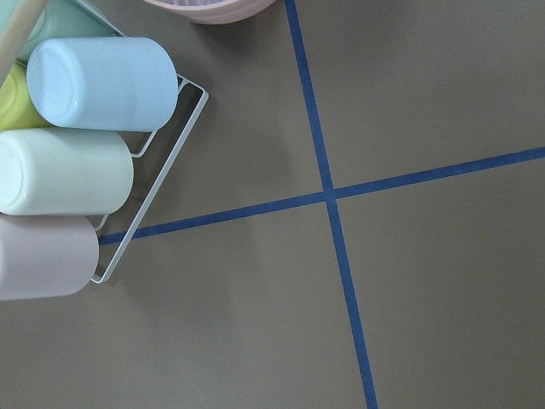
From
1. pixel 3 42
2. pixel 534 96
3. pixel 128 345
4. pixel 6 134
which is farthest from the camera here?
pixel 128 345

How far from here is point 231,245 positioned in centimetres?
41.1

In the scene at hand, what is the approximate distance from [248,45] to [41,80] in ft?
0.666

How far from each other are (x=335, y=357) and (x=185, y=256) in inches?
7.07

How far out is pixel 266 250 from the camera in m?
0.406

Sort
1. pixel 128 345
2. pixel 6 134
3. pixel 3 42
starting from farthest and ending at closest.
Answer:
pixel 128 345 → pixel 6 134 → pixel 3 42

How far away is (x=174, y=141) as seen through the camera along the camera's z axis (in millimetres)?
420

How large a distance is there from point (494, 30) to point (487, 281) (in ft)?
0.764

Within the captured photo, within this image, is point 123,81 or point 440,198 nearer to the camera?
point 123,81

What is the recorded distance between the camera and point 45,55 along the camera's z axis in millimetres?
273

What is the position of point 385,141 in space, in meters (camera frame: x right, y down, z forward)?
(0.108, -0.060, 0.390)

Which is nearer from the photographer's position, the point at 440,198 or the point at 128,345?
the point at 440,198

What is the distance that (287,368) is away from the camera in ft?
1.316

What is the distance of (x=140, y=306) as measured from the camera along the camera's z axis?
0.424 m

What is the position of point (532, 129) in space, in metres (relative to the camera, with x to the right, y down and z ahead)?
(0.237, -0.069, 0.371)

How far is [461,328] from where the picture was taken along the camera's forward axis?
377 mm

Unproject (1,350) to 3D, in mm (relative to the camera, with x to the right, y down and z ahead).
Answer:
(-300, 162, 448)

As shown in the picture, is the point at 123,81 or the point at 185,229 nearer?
the point at 123,81

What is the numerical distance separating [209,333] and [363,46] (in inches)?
12.66

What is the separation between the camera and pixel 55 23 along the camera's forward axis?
0.927ft

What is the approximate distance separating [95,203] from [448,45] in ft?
1.125

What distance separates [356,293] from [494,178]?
0.548 ft

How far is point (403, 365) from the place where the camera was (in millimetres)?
385
